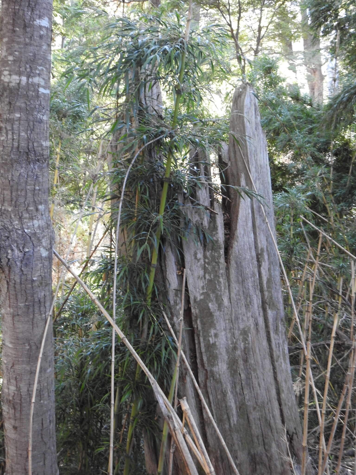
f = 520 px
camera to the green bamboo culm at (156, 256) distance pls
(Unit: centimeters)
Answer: Roughly 339.2 cm from the viewpoint.
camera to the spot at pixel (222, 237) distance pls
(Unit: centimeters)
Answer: Roughly 364.3 cm from the viewpoint.
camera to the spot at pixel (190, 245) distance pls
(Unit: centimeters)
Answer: Roughly 358.4 cm from the viewpoint.
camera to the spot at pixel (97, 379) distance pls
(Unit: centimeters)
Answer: Roughly 359.5 cm from the viewpoint.
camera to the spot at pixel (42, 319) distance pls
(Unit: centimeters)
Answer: Roughly 311.6 cm from the viewpoint.
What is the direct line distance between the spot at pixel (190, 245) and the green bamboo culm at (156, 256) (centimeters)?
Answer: About 30.3 cm apart.
